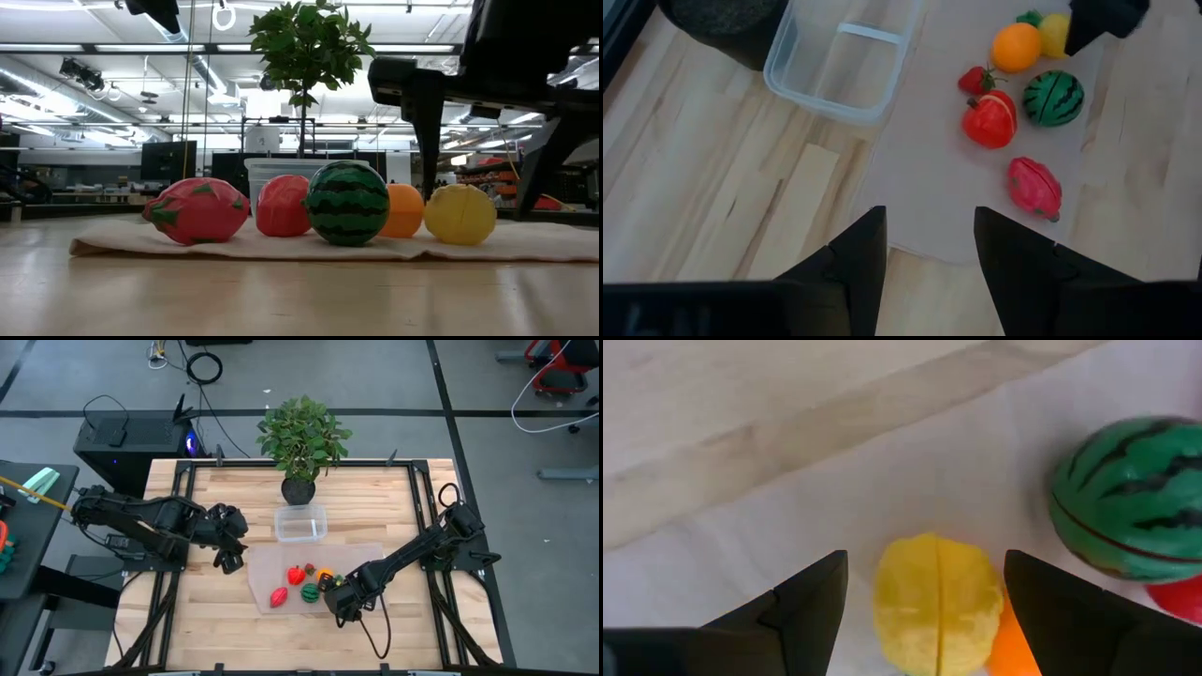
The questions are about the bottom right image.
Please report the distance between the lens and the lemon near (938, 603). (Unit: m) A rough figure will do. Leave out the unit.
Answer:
0.11
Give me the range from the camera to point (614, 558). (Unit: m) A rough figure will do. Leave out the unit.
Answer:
0.11
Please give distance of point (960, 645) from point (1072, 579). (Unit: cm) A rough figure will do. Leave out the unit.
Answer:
4
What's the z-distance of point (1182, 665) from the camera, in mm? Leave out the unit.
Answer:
48
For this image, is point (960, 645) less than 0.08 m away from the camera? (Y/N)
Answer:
N
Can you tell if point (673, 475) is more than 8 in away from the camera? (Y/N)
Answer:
N
